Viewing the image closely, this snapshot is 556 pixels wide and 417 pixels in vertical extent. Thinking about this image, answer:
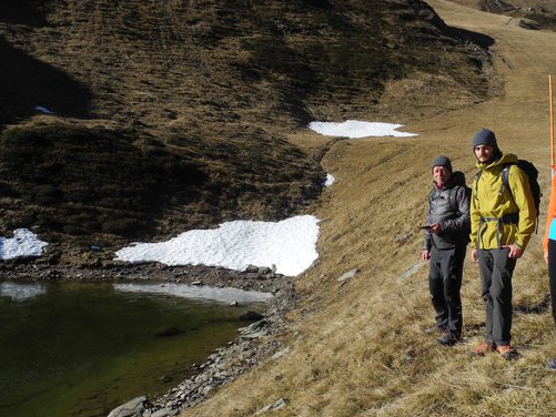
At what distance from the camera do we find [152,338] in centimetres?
1717

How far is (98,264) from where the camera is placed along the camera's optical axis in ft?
84.1

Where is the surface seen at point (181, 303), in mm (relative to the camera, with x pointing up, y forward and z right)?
(-3995, 20920, -4048)

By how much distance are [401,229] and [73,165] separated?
863 inches

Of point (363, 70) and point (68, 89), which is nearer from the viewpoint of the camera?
point (68, 89)

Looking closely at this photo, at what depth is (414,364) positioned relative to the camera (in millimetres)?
8032

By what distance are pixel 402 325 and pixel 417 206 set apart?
44.4ft

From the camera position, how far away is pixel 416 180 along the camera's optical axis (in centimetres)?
2759

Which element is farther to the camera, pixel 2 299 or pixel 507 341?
pixel 2 299

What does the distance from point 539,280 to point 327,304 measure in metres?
7.80

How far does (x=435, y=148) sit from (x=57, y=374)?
28964 millimetres

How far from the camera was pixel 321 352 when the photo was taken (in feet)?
35.9

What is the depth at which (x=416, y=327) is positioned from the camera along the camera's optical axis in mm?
9433

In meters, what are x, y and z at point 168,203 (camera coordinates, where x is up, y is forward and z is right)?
(0.33, 31.29, -6.91)

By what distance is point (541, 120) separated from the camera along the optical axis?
156 ft

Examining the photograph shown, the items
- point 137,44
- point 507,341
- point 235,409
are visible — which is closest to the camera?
point 507,341

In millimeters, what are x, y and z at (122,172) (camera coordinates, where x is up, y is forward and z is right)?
(2370, 32500, -10114)

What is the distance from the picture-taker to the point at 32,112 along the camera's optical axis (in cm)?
3856

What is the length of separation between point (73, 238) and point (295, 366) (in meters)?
20.4

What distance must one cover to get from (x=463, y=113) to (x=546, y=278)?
49.6m

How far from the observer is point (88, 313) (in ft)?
64.8

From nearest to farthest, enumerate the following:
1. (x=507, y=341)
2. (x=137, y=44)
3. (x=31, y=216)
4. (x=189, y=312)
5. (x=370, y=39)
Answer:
(x=507, y=341), (x=189, y=312), (x=31, y=216), (x=137, y=44), (x=370, y=39)

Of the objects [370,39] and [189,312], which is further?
[370,39]
